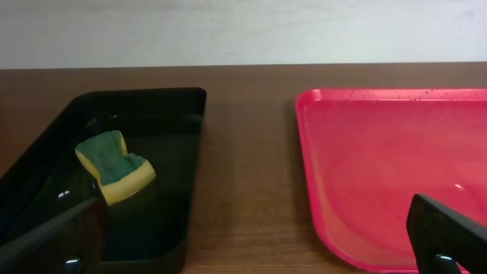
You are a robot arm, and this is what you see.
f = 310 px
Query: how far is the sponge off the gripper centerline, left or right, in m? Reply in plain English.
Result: Compared with the fingertips, the sponge sits off to the side by 0.142 metres left.
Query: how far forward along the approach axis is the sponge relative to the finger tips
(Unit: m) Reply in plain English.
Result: The axial distance from the jaws to the sponge is 0.184 metres.
